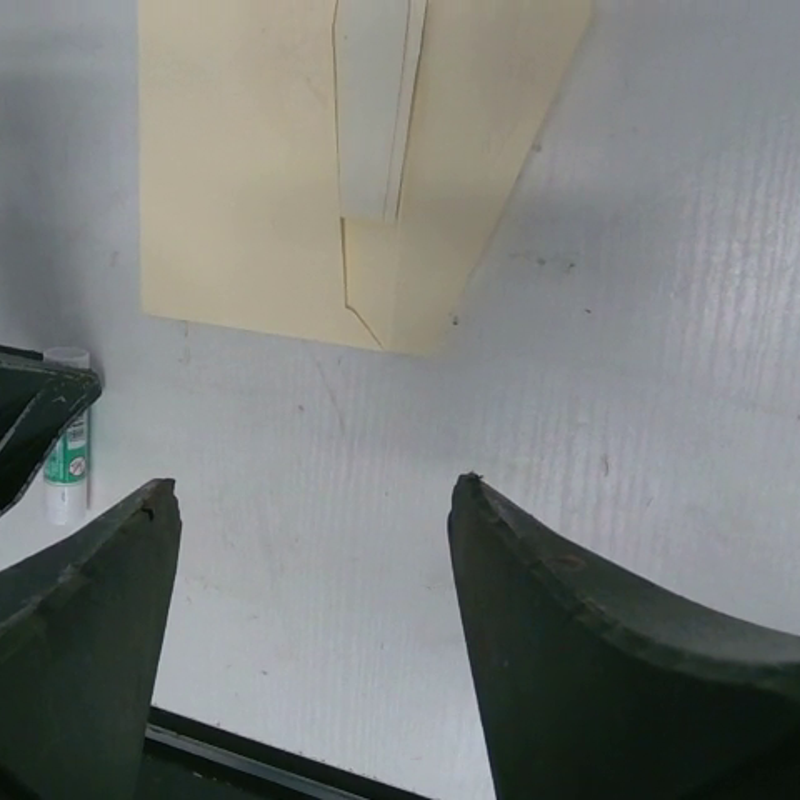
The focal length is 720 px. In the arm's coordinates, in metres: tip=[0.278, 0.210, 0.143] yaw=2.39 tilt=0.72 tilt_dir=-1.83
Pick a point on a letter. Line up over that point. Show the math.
Letter: pixel (375, 102)
Where the gripper would land: (453, 371)
Offset right in the picture ≈ -0.030 m
Offset up in the picture ≈ 0.094 m
Picture right, in the arm's axes = (cos(yaw), sin(yaw)) = (cos(2.39), sin(2.39)) = (-0.731, 0.683)
Picture up, in the arm's axes = (-sin(yaw), cos(yaw)) = (-0.683, -0.731)
Move = offset right · picture right + offset up · picture up = -0.030 · (-0.731, 0.683) + 0.094 · (-0.683, -0.731) = (-0.042, -0.089) m
Target = tip + move = (0.278, 0.210) + (-0.042, -0.089) = (0.236, 0.121) m
Distance to move = √((-0.042)² + (-0.089)²) = 0.098 m
Lined up before moving (within 0.02 m)? 0.098 ≥ 0.02, so no
